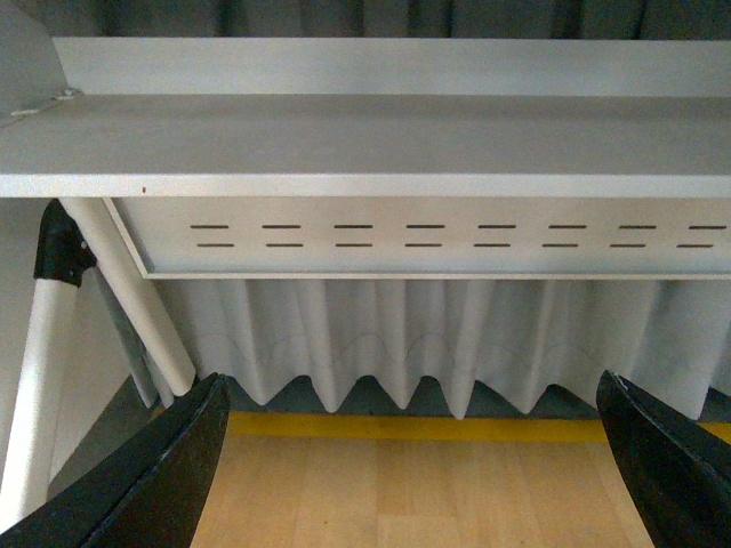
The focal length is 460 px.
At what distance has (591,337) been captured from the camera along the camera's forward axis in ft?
2.350

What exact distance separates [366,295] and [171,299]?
0.977 ft

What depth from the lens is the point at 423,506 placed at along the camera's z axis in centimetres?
72.9

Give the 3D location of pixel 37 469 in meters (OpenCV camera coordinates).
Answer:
(-0.322, 0.186, 0.443)

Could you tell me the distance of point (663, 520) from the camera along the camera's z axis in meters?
0.079

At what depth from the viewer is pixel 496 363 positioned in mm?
772

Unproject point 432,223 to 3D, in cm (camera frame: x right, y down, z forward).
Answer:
(8.2, -7.0, 56.0)

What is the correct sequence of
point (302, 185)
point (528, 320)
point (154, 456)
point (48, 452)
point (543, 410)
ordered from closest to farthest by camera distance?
point (154, 456), point (302, 185), point (48, 452), point (528, 320), point (543, 410)

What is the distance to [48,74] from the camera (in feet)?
1.513

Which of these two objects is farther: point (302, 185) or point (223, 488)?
point (223, 488)

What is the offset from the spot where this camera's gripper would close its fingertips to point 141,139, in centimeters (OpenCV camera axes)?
(-22.1, -15.5, 32.8)

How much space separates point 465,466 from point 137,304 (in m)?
0.597

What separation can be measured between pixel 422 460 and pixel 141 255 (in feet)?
1.892

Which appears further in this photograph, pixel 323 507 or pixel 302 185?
pixel 323 507

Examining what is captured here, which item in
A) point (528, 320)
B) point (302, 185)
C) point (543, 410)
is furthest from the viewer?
point (543, 410)

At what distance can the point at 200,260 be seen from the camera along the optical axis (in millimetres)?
591

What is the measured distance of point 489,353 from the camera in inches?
30.28

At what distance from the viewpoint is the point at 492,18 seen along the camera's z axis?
51.2 cm

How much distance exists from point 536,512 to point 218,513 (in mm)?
506

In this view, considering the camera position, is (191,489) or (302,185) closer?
(191,489)

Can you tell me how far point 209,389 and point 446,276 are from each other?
53.9 centimetres

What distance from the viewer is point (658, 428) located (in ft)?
0.260

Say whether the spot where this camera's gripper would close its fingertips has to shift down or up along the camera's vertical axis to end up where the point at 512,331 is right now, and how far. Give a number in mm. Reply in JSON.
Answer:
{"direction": "down", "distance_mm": 62}

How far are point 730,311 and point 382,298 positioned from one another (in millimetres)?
496

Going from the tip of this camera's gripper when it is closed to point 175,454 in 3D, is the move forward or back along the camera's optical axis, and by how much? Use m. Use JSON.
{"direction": "back", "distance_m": 0.026}

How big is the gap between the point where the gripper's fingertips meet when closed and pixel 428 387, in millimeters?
761

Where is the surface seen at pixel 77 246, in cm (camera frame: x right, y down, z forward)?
(-34.3, -4.1, 53.8)
